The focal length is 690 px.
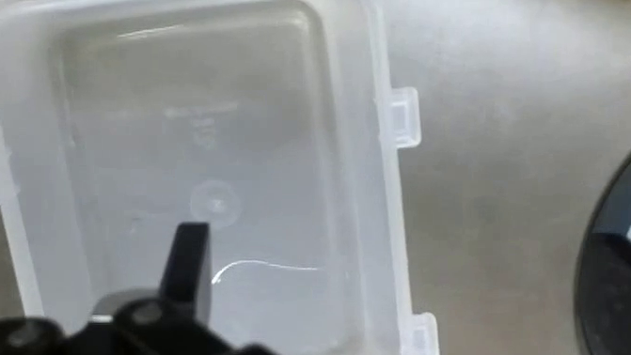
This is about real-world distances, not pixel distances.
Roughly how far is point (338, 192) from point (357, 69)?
53 millimetres

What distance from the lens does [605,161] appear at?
0.309 meters

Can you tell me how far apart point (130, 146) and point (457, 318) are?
6.51 inches

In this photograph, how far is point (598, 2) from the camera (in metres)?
0.287

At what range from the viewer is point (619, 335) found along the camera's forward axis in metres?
0.148

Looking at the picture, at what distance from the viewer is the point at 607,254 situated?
152mm

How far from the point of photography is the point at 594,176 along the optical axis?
0.311 m

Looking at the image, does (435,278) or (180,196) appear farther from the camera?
(435,278)

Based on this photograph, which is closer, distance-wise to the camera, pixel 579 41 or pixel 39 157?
pixel 39 157

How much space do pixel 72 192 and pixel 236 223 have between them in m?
0.069

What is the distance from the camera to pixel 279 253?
0.298 meters

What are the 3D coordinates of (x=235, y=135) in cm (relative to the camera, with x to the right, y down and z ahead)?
(-3.3, -1.7, 28.4)

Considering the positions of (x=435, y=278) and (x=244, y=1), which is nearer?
(x=244, y=1)

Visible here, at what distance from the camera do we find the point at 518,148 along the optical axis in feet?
0.990

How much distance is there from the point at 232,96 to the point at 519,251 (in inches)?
5.73

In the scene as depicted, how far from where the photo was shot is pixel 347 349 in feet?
1.027

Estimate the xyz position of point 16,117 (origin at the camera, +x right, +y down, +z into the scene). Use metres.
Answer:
(-0.114, -0.023, 0.255)
